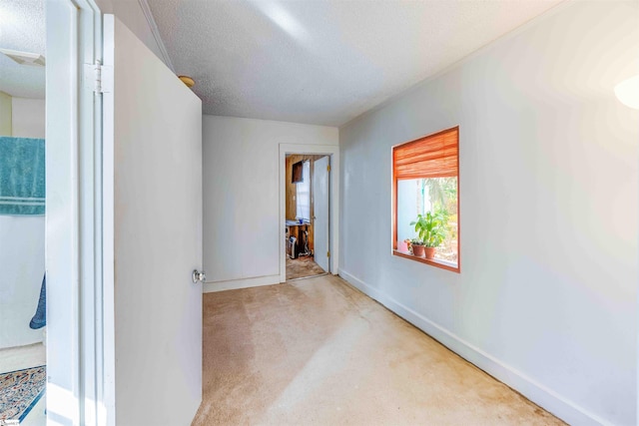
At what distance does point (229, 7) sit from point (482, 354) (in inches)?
110

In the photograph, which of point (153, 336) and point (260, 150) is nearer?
point (153, 336)

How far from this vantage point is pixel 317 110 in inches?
132

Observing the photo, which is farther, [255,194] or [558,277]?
[255,194]

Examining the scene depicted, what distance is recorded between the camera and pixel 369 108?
3.23 m

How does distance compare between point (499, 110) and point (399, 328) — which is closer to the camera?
point (499, 110)

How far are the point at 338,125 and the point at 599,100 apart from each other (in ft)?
9.78

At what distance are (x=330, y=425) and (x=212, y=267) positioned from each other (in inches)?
104

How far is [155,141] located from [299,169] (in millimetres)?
5391

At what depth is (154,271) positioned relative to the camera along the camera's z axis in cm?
112

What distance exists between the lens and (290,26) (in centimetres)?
171

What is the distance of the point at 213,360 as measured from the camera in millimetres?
2100

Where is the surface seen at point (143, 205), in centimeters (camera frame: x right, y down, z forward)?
(-68, -3, 105)

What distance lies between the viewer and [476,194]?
2.04 meters

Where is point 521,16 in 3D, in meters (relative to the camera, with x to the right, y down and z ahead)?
(1.18, -1.14, 1.60)

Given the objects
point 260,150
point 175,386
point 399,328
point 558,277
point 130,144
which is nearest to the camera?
point 130,144

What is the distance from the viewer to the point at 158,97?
1.14 metres

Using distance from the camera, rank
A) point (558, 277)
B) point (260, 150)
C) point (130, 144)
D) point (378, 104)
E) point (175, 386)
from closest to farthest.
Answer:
point (130, 144)
point (175, 386)
point (558, 277)
point (378, 104)
point (260, 150)

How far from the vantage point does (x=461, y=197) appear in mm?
2170

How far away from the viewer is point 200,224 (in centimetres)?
162

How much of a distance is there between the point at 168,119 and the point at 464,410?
2.22m

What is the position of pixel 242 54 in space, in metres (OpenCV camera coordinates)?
(-0.58, -1.18, 2.05)

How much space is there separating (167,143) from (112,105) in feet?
1.11
